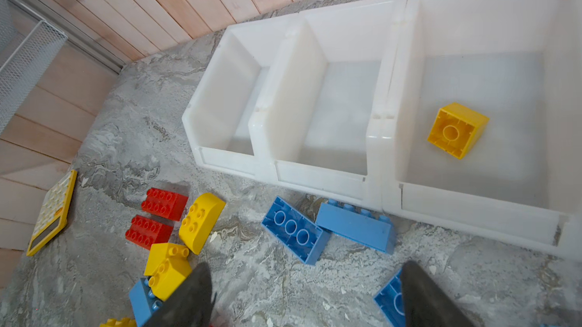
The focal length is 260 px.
Seen from the wrist camera, is moving the blue lego at (304, 237) toward the yellow lego at (460, 124) a move to the right or to the left? Answer: right
Can you tell me whether moving the gripper 0.29 m forward would bring its fingertips beyond the blue lego at (304, 237)? True or false? Answer: true
If the blue lego at (304, 237) were slid to the yellow lego at (460, 124), which way would it move in the image, down or up? Answer: up
